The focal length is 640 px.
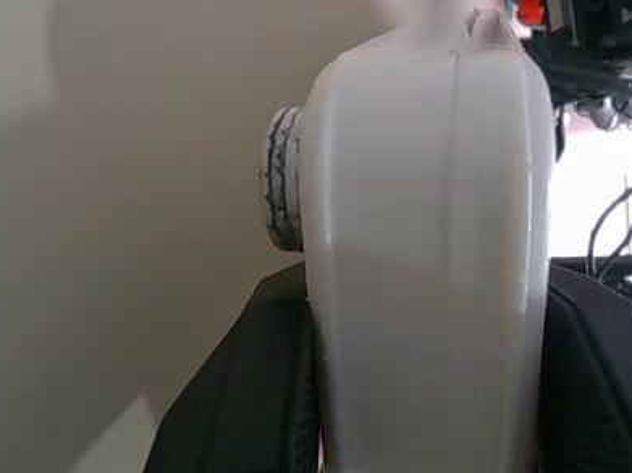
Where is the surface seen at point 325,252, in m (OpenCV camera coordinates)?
(0.001, 0.002, 0.070)

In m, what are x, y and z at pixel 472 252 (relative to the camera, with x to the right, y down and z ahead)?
(0.017, 0.002, 0.066)

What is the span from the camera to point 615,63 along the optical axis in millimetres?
291

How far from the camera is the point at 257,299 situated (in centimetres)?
7.7

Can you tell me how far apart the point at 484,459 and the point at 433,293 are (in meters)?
0.021

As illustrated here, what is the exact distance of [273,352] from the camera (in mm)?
67

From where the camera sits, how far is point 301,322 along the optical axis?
7.1 centimetres

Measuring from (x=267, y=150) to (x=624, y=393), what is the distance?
0.053 m

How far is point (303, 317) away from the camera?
2.83 inches

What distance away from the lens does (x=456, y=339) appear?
2.69 inches

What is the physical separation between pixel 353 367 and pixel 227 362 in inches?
0.57

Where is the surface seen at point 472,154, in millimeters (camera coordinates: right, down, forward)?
(16, -9, 66)

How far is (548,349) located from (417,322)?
0.017 meters

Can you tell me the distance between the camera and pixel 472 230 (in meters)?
0.066

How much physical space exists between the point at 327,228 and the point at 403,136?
13 millimetres

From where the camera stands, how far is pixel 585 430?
62 mm

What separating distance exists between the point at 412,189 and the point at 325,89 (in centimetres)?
1.5

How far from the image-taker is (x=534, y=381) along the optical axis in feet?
0.231
